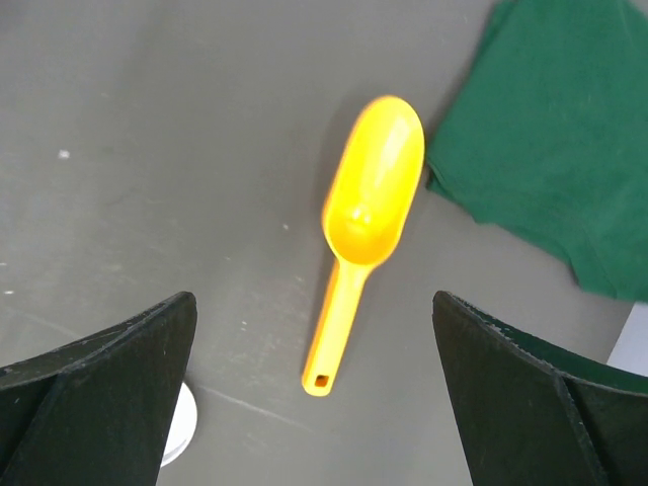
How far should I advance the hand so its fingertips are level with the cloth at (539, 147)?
198 millimeters.
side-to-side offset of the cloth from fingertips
Right: 187 millimeters.
